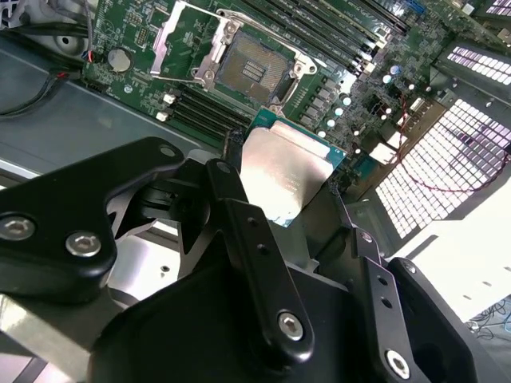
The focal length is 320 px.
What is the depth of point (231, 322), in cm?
6.7
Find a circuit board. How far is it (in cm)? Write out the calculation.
Pixel: (311, 60)
Edges: (84, 76), (428, 76)
Apparent span = 428 - 84 = 344 px
Actual span ≈ 32.8 cm
Depth = focal length × actual span / apparent span = 320 × 32.8 / 344 = 30.5 cm
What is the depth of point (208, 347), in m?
0.060
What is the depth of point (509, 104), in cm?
21.6
